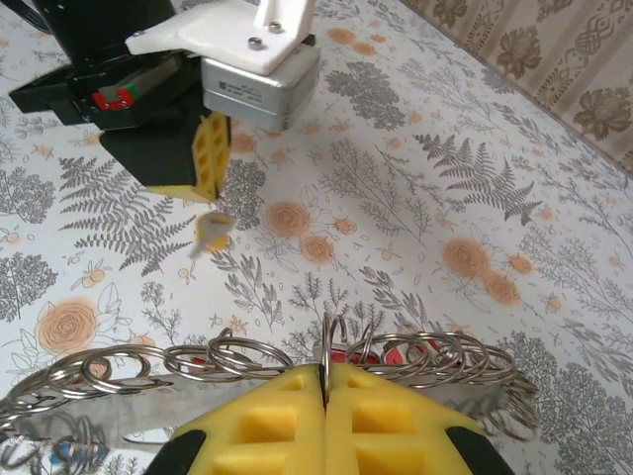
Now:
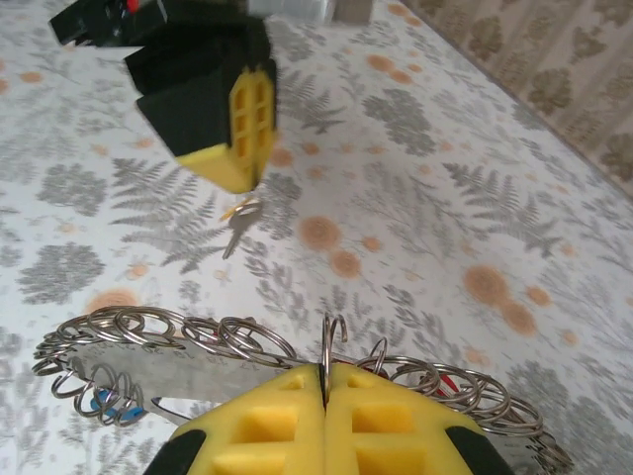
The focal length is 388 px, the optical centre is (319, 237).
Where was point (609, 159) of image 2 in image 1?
[583, 118]
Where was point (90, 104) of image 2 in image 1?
hidden
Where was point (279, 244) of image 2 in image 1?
[245, 235]
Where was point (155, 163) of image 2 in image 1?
[106, 160]
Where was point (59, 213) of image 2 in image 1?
[3, 222]
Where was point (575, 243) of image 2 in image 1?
[554, 207]
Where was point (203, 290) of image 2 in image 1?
[167, 291]
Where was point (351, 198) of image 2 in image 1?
[320, 179]
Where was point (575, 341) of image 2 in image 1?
[560, 307]
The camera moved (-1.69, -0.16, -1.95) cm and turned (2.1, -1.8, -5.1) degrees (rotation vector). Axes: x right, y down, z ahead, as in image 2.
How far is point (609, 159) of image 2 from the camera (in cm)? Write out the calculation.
Match in image 1: (583, 118)
Lens distortion: small
Corrected for the turn = (583, 118) rotated by (-2.1, 1.8, 5.1) degrees = (608, 156)
Shift in y = 156 − 159 = -3 px, too small to triangulate
Estimated depth ≈ 52.9 cm
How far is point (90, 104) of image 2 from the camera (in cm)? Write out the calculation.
Match in image 1: hidden, so can't triangulate
Estimated depth ≈ 43.2 cm
